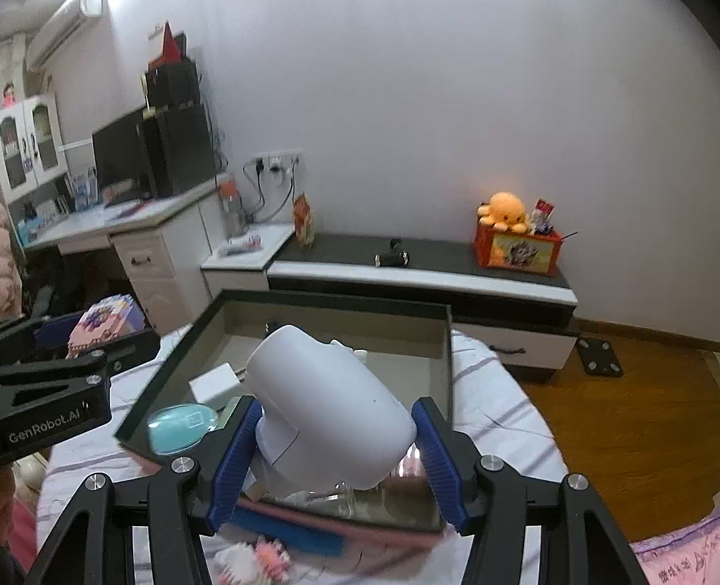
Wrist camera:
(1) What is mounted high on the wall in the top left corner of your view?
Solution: An air conditioner
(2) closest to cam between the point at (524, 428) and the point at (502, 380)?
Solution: the point at (524, 428)
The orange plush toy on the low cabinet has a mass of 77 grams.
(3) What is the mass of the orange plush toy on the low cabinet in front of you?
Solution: The orange plush toy has a mass of 77 grams.
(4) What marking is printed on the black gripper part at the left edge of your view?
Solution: The text "GenRobot.AI"
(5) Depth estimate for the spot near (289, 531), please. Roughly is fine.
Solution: 17 cm
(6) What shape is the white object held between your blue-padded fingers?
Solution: Roughly cylindrical, with rounded edges
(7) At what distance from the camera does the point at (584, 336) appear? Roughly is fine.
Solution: 133 cm
